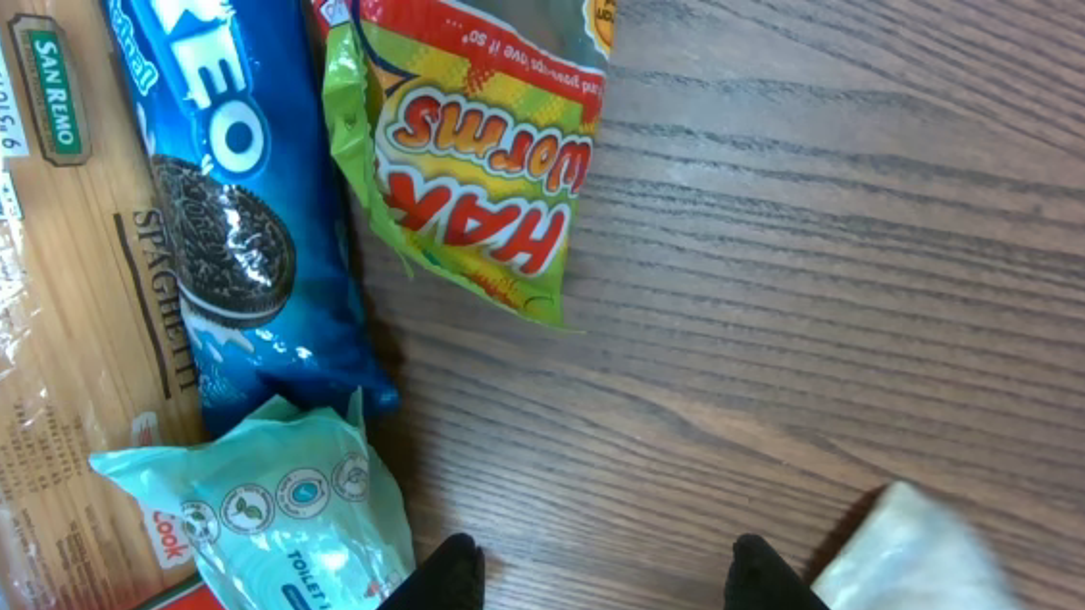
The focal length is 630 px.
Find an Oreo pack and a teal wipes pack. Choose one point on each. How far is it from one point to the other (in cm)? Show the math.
Oreo pack: at (212, 54), depth ≈ 15.2 cm
Teal wipes pack: at (283, 497), depth ≈ 17.5 cm
Offset in the image plane ≈ 11.4 cm
Depth offset = 17.5 - 15.2 = 2.3 cm
Straight-line distance = √(offset in the image plane² + depth offset²) = √(11.4² + 2.3²) = 11.6 cm
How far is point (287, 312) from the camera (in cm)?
17.3
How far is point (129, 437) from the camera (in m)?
0.180
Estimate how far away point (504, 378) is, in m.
0.220
